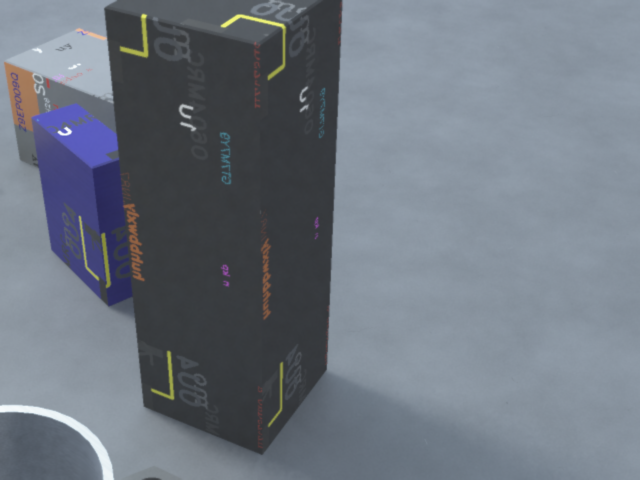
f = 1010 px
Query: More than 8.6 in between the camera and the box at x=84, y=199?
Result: yes
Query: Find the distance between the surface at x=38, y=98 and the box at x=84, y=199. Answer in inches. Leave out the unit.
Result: 5
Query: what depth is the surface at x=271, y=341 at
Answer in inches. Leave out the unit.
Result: 17
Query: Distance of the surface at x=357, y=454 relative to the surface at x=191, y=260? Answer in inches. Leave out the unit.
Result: 5
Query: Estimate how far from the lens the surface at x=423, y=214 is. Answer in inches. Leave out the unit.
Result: 25
